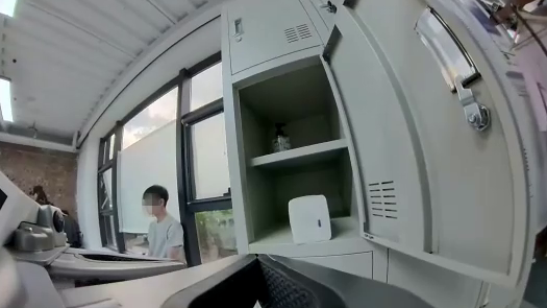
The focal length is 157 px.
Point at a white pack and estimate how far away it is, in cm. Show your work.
Location: (309, 216)
Endpoints: (289, 223), (330, 216)
Size in the image = sqrt((330 - 289)**2 + (223 - 216)**2) = 42 px
Actual size ~ 8.0 cm
Distance from the camera = focal length * actual size / size in the image = 157 * 8.0 / 42 = 29.9 cm
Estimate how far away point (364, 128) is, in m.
0.232
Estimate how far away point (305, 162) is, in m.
0.496
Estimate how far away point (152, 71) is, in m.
1.456
